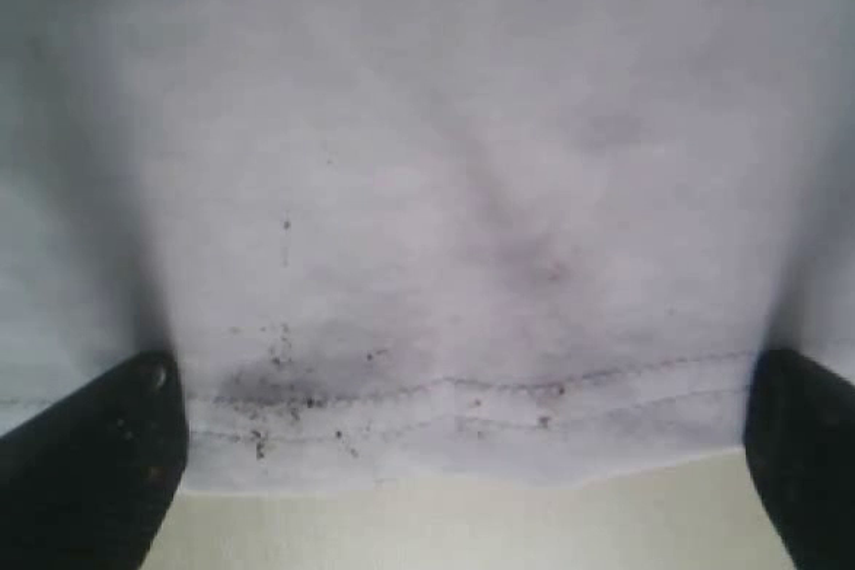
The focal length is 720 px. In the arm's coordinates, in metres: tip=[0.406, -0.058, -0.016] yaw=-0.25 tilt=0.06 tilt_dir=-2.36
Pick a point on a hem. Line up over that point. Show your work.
Hem: at (481, 401)
Going straight down, the gripper lands at: (473, 400)
Gap right in the image ~ 0.001 m
Gap up in the image ~ -0.001 m
Image right, in the arm's axes = (cos(yaw), sin(yaw)) = (cos(-0.25), sin(-0.25)) = (0.969, -0.247)
Image up, in the arm's axes = (-sin(yaw), cos(yaw)) = (0.247, 0.969)
Move = gap right * image right + gap up * image up = 0.001 * (0.969, -0.247) + (-0.001) * (0.247, 0.969) = (0.001, -0.001) m
Goal = tip + move = (0.406, -0.058) + (0.001, -0.001) = (0.407, -0.059) m
Distance to move = sqrt(0.001**2 + (-0.001)**2) = 0.001 m
Lined up to begin with (within 0.02 m)? 0.001 < 0.02, so yes
